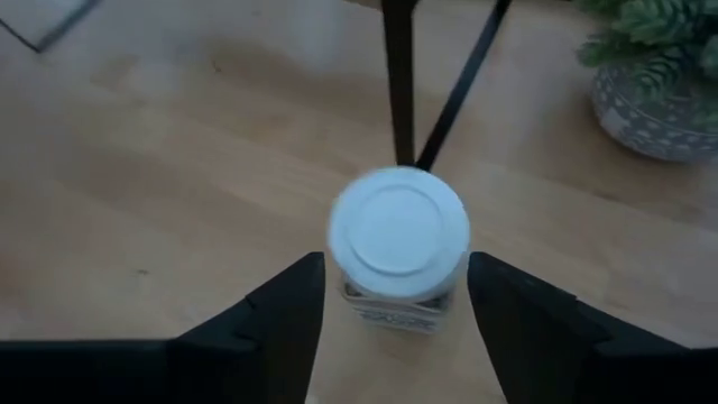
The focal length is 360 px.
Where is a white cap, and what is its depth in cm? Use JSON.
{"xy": [399, 231], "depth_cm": 10.9}
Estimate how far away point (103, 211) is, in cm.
26.3
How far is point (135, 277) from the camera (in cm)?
23.8
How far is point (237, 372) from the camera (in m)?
0.05
